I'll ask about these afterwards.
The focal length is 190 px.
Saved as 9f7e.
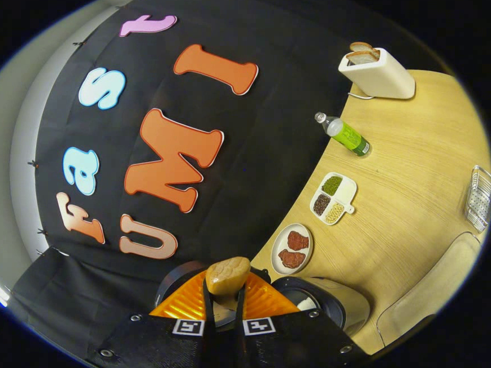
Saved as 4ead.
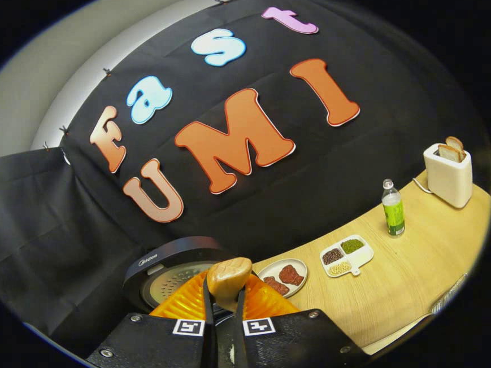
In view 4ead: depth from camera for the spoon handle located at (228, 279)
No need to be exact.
10 centimeters
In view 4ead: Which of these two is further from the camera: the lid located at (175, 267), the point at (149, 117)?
the point at (149, 117)
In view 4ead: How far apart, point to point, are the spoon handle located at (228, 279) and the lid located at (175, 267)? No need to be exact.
15 centimeters
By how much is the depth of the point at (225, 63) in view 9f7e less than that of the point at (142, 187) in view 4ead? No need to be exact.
28 centimeters
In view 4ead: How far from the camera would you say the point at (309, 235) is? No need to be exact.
73 centimeters
